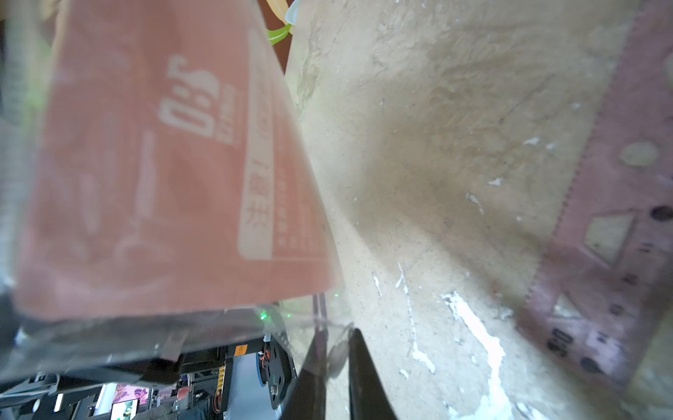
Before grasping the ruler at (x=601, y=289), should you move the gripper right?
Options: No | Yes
Yes
